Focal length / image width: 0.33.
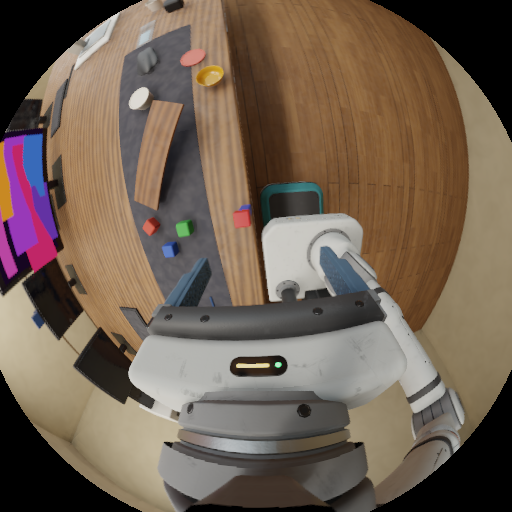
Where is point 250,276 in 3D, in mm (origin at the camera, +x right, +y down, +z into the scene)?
(-24, 91, 743)

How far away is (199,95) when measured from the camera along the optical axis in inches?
15.93

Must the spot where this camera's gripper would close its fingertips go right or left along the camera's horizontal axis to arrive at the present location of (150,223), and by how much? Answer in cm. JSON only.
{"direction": "left", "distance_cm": 43.9}

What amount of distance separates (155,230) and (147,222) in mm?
52

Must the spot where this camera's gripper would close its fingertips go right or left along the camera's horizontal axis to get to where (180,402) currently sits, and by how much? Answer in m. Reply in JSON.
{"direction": "left", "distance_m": 0.035}

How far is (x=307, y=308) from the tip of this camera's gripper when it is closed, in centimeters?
9.7

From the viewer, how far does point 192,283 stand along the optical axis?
125 mm

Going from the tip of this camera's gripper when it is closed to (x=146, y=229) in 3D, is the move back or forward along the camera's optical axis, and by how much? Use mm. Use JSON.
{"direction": "forward", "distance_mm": 433}

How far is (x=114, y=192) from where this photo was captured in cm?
56.9

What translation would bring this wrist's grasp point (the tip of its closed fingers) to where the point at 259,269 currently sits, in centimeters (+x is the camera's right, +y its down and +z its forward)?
(0.7, 5.4, 56.6)

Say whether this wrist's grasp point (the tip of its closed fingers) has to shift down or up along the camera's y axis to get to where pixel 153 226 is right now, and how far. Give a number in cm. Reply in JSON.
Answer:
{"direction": "up", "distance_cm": 12.5}

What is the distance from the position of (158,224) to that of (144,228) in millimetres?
65

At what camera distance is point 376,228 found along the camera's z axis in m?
1.359

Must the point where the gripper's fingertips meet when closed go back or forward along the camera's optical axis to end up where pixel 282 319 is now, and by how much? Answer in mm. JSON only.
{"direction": "back", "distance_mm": 98}

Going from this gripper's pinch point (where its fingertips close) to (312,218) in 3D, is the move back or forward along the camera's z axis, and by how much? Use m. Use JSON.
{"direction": "forward", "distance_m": 0.340}

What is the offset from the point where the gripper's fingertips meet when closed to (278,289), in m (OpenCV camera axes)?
(0.072, 0.114, 0.422)

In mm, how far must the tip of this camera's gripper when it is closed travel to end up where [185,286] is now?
78

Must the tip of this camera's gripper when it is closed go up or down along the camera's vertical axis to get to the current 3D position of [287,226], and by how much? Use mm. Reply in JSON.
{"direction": "up", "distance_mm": 93}

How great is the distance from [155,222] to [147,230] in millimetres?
48

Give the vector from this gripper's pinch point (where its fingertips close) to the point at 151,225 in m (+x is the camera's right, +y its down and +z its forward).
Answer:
(-0.434, -0.129, 0.426)
